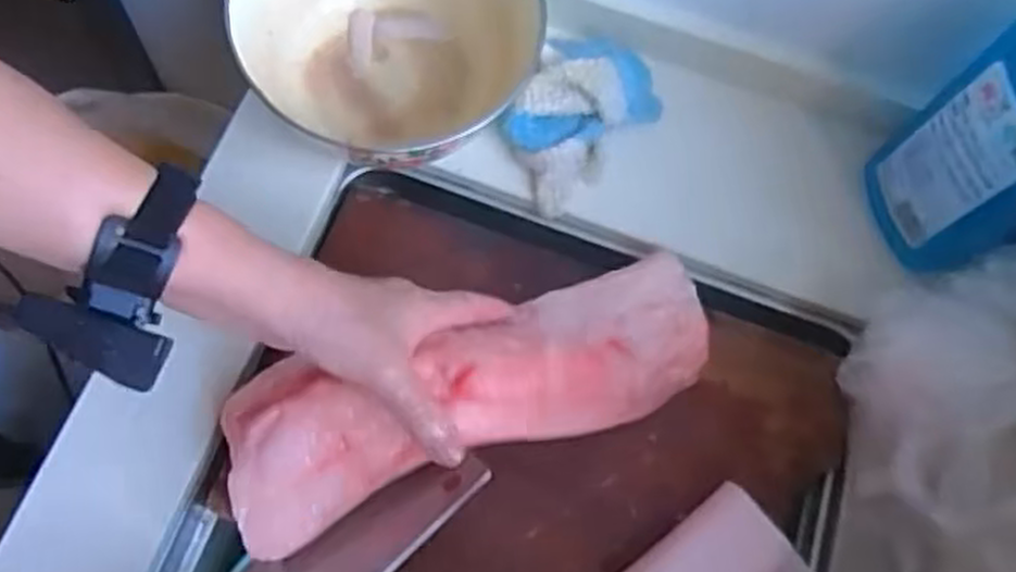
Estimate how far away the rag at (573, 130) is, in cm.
60.9
